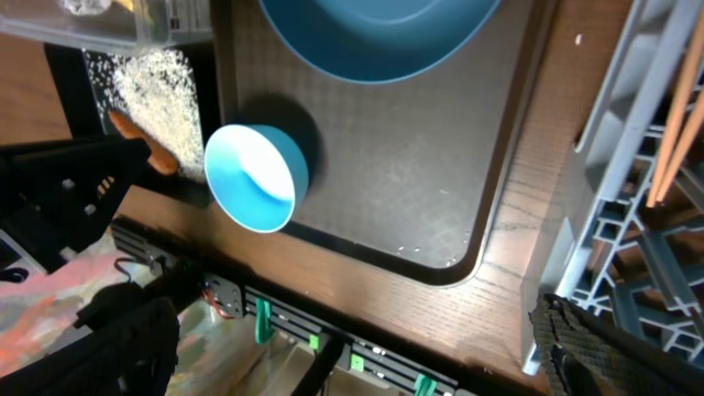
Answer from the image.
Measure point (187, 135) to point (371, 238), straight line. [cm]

26.8

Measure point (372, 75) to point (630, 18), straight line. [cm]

16.1

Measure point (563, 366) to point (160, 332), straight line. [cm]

9.7

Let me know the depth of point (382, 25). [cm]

29.2

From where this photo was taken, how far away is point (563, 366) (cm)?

8.3

